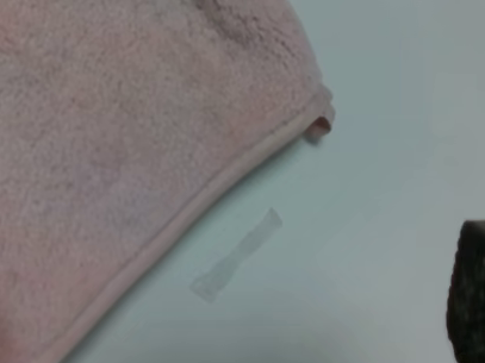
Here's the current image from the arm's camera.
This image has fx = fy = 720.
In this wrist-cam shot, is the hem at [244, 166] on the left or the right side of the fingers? The hem at [244, 166] lies to the gripper's right.
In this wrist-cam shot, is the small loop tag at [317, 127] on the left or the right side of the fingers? The small loop tag at [317, 127] lies to the gripper's right.
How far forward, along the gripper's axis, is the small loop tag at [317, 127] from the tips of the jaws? Along where the gripper points, the separation between its tips and the small loop tag at [317, 127] is 5.0 inches.
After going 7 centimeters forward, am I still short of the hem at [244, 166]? Yes
